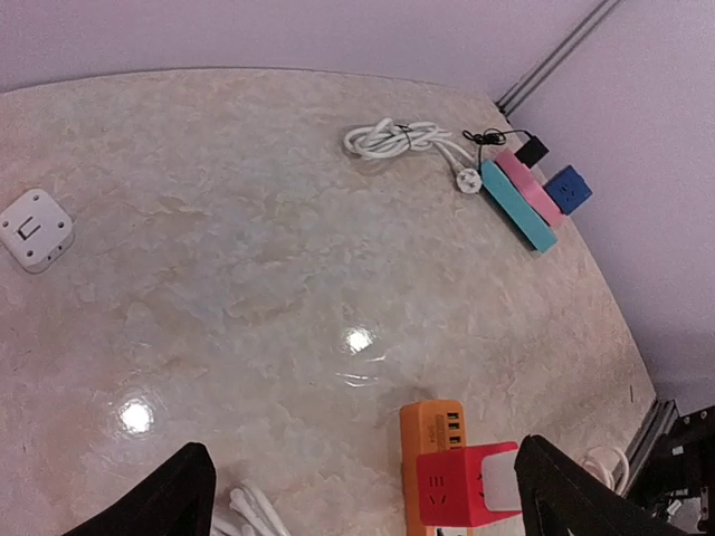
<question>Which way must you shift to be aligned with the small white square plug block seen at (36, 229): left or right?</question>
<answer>left</answer>
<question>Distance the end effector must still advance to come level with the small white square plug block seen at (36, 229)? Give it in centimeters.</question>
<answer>17.1</answer>
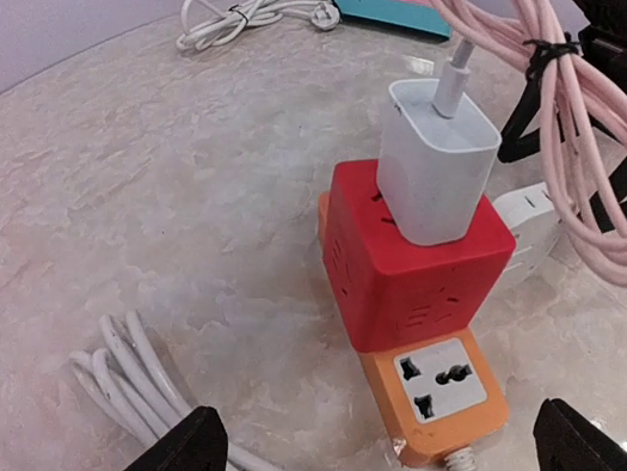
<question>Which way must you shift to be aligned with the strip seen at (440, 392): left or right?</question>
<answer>right</answer>
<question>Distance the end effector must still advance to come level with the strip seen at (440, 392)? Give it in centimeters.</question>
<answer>5.8</answer>
